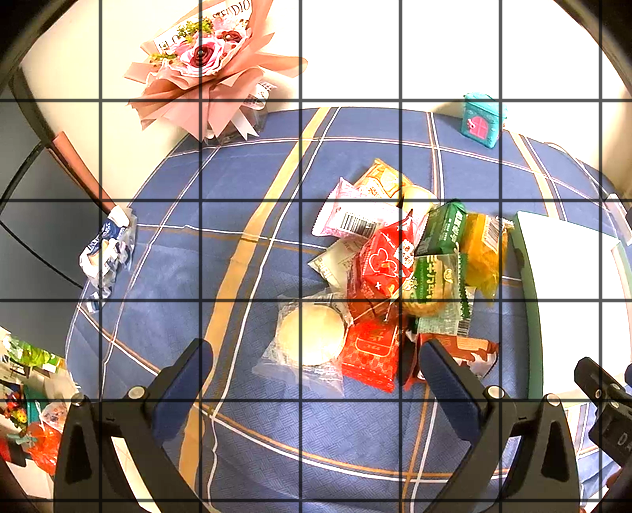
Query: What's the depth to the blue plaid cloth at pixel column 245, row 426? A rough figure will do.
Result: approx. 19 centimetres
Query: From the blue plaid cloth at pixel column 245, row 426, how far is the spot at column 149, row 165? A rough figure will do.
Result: approx. 66 centimetres
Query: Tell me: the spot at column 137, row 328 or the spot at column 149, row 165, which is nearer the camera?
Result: the spot at column 137, row 328
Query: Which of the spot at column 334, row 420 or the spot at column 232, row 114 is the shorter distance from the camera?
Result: the spot at column 334, row 420
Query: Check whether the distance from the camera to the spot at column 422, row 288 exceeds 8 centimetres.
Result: yes
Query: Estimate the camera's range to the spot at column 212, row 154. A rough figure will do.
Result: approx. 45 centimetres
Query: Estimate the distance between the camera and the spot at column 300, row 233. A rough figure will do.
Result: approx. 29 centimetres
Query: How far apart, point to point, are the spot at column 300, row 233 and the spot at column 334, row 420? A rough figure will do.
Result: approx. 21 centimetres
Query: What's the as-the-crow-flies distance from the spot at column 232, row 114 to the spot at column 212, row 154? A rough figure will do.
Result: approx. 15 centimetres
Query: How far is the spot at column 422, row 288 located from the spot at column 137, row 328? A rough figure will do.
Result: approx. 35 centimetres
